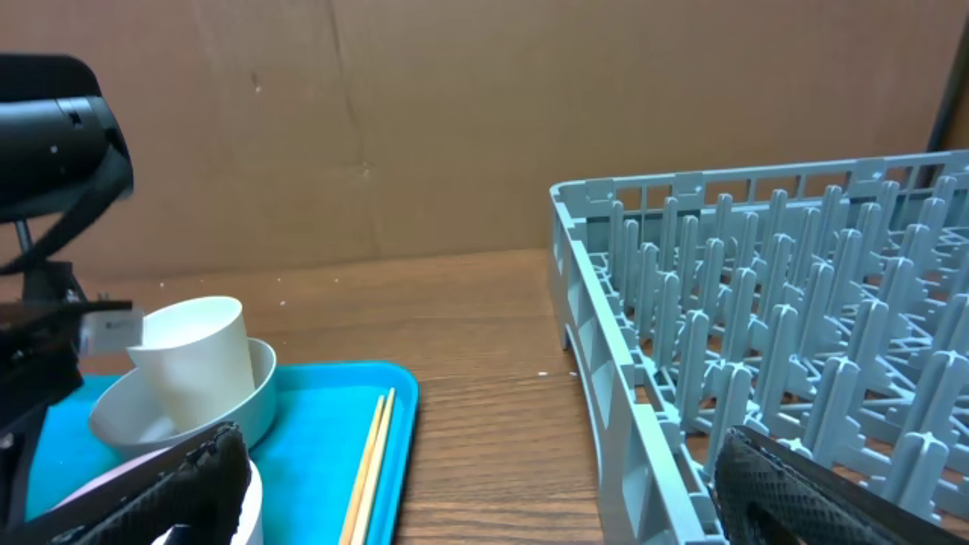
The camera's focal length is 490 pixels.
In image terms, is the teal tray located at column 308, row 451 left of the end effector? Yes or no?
Yes

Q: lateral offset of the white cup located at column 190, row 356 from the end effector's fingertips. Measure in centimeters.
19.1 centimeters left, roughly.

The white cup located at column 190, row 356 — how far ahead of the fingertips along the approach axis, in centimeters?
About 19.4 centimeters.

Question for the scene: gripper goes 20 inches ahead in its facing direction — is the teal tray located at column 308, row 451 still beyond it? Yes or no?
No

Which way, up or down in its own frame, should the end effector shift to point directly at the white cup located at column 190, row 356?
It's down.

